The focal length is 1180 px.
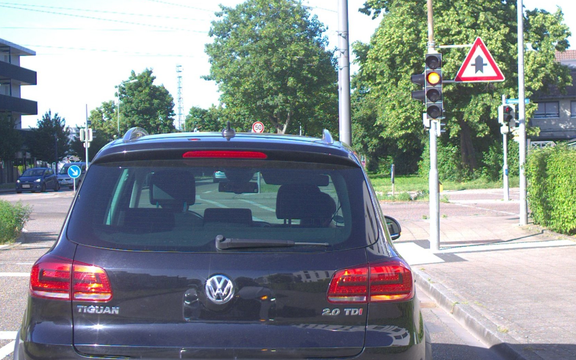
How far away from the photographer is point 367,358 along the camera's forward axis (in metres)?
4.73

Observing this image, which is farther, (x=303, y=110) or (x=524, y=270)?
(x=303, y=110)

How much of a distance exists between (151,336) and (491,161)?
4940 cm

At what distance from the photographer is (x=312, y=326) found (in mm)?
4663

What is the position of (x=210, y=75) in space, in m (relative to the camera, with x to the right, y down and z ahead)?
(-4.57, -6.16, 69.87)

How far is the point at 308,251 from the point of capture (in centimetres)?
473

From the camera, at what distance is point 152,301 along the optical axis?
185 inches

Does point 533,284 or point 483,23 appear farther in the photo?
point 483,23

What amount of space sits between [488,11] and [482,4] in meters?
0.43

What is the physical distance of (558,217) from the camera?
2177 centimetres

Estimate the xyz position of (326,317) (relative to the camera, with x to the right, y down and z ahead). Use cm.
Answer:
(15, 54, 467)

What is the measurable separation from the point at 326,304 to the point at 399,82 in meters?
46.2

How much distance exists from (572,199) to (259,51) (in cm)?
4751

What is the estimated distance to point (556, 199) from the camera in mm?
21636

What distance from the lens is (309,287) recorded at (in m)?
4.65

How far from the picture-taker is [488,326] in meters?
10.4

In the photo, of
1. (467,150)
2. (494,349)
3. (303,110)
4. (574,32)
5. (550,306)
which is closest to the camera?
(494,349)

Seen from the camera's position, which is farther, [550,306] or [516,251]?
[516,251]

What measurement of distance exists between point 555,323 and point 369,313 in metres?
6.12

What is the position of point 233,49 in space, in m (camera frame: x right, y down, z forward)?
(-3.26, -7.73, 70.46)

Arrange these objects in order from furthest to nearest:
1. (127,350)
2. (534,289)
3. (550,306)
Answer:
(534,289)
(550,306)
(127,350)

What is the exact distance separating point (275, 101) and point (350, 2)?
55.2ft

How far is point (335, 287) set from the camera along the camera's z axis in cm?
470
